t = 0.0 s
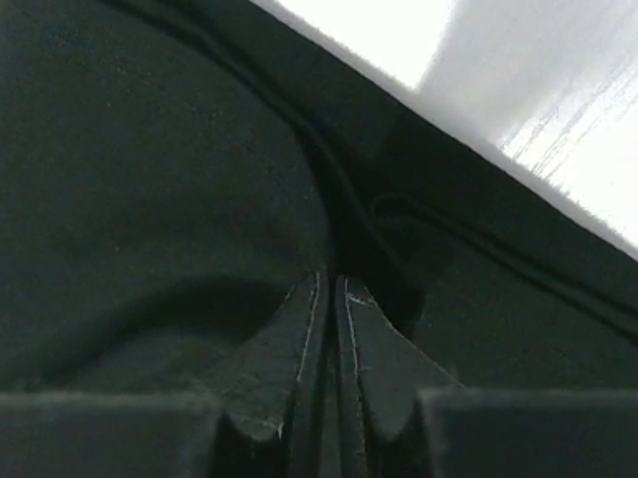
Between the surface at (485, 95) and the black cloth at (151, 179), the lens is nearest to the surface at (485, 95).
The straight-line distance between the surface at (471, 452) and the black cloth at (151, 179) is 15.3 cm.
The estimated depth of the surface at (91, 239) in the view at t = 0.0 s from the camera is 19.1 cm.
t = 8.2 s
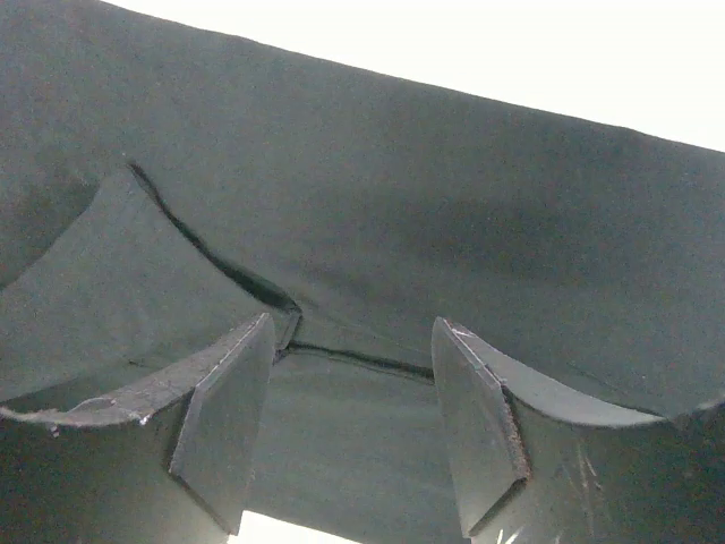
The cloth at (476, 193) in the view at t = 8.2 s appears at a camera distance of 19.5 cm.
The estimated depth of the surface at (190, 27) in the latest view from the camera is 19.2 cm.
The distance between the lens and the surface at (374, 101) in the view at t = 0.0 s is 14.8 cm.
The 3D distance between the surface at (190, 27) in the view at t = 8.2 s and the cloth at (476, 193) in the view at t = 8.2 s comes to 14.4 cm.
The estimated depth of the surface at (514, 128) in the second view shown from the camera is 18.4 cm.
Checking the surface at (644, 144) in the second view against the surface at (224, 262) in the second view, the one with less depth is the surface at (644, 144) in the second view.
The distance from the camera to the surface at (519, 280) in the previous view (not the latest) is 16.4 cm.
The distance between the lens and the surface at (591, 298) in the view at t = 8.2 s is 20.2 cm.
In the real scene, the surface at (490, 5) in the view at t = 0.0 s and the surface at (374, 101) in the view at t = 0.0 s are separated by 3.3 cm, point to point.
